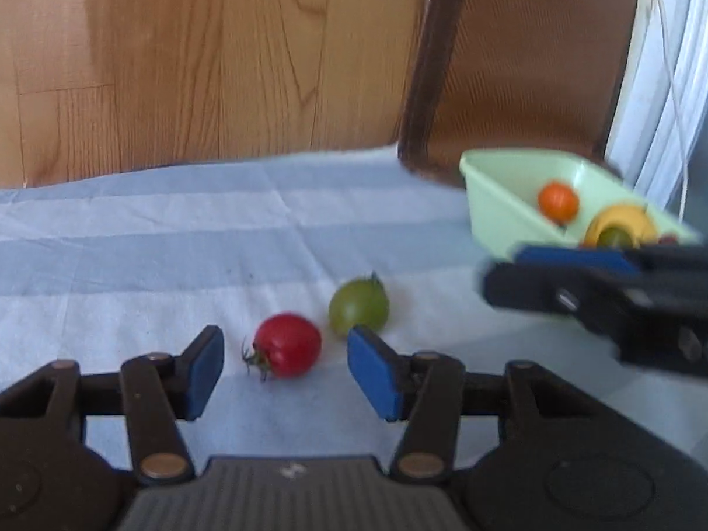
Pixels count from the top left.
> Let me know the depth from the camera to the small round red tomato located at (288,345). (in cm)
17.5 cm
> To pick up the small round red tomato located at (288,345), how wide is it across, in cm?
2.6 cm
